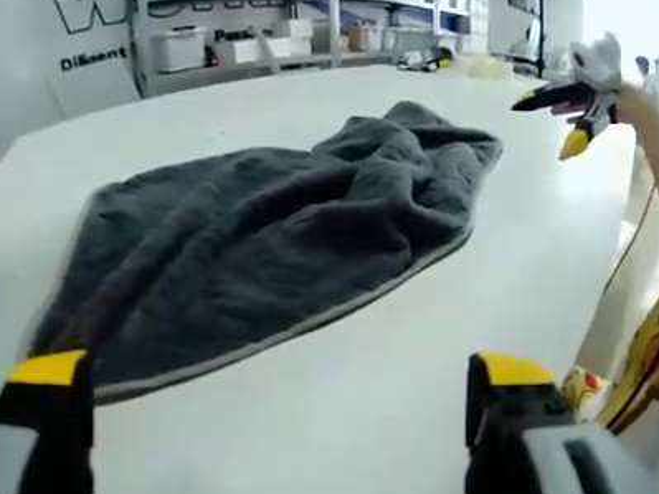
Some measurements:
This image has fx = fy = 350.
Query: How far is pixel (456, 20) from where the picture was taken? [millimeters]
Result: approx. 4089 mm
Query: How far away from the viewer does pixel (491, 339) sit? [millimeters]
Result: approx. 217 mm
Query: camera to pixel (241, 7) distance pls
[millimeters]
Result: approx. 2543 mm
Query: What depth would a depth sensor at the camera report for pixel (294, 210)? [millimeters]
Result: approx. 321 mm
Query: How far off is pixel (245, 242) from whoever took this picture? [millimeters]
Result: approx. 288 mm
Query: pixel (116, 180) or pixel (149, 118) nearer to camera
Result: pixel (116, 180)
